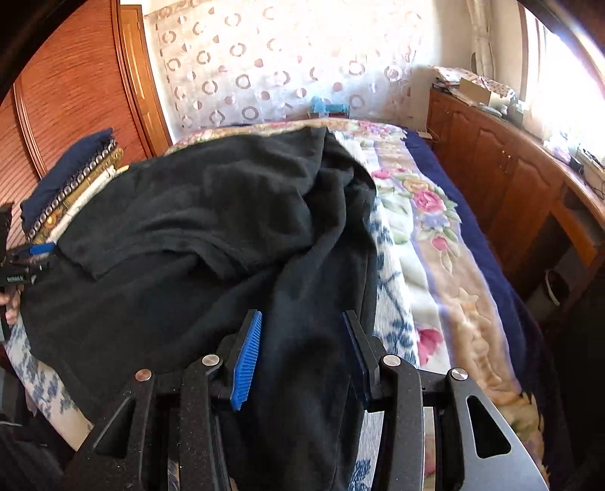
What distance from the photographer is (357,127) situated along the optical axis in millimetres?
1130

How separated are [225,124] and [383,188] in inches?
74.28

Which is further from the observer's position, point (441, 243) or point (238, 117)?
point (238, 117)

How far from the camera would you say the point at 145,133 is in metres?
1.067

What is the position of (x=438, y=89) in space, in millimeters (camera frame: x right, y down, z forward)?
(1124, -1387, 1297)

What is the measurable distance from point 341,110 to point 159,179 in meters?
1.821

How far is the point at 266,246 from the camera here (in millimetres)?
167

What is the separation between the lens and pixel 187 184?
0.243 metres

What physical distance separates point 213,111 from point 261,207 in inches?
88.14

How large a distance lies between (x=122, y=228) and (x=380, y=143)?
1081mm

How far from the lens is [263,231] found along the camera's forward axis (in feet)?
0.573

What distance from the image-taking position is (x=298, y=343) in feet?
0.410

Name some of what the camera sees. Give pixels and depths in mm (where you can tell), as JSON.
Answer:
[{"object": "rose-patterned blanket", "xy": [435, 226], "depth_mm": 548}, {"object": "shirt", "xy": [189, 226], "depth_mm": 195}, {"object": "wardrobe", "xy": [75, 75]}]

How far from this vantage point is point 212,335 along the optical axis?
0.128m

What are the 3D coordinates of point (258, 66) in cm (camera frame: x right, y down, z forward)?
(-36.6, -161.3, 144.6)

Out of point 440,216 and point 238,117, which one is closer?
point 440,216

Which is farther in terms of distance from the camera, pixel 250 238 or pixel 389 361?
pixel 250 238

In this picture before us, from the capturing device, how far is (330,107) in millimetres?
1623
